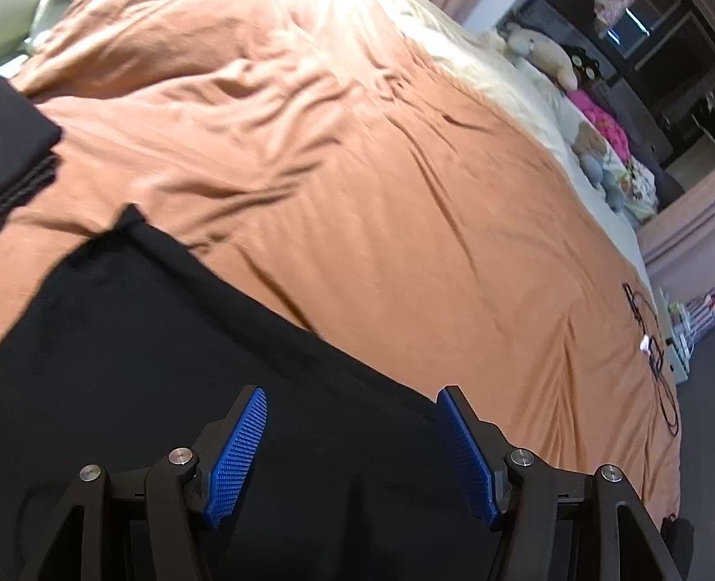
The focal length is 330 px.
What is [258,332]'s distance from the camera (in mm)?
197

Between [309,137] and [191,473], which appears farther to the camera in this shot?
[309,137]

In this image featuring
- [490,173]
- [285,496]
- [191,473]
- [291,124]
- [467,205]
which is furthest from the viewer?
[490,173]

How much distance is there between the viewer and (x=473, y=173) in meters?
0.44

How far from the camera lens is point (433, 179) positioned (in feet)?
1.22

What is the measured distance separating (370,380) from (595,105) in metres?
1.72

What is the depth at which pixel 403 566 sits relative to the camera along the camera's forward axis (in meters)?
0.16

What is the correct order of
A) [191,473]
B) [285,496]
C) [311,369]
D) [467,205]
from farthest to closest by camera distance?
[467,205] > [311,369] > [285,496] > [191,473]

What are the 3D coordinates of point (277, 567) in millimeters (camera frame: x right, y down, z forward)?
(-44, 154, 133)

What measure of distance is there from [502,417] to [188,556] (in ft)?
1.00

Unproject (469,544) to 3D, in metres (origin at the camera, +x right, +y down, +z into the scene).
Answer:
(0.084, 0.186, 0.182)

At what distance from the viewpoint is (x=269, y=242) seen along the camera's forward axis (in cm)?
25.6

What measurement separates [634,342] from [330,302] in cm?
69.1

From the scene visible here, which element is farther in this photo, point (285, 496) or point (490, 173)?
point (490, 173)

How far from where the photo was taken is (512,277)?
0.37 meters

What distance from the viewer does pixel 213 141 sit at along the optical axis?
0.899 feet

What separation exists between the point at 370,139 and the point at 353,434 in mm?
315

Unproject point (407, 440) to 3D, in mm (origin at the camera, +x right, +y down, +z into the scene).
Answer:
(34, 101, 206)

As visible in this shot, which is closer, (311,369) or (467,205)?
(311,369)

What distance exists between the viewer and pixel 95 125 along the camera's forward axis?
0.21 meters

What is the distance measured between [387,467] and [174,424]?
13.3 centimetres

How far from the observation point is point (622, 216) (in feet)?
3.52

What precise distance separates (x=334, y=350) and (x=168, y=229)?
150 millimetres
